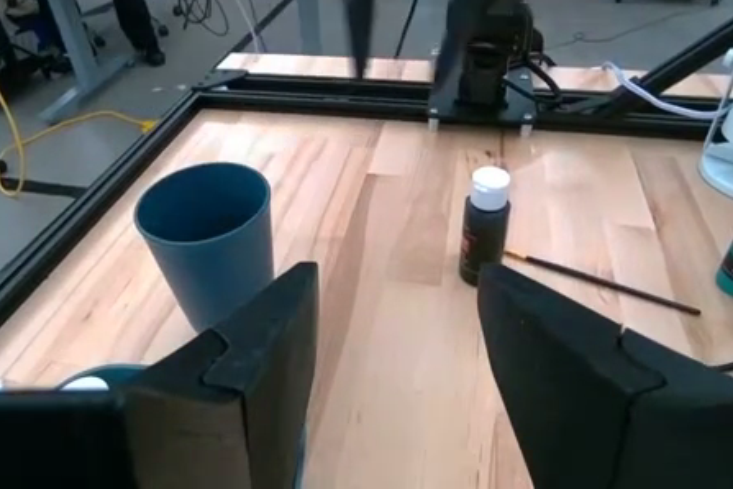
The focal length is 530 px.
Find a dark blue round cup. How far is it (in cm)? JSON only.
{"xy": [202, 212], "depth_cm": 37.6}
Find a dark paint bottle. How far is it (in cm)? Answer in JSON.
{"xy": [486, 220], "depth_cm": 39.1}
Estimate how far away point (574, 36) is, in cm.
302.8
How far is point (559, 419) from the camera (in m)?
0.073
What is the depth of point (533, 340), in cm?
8.0
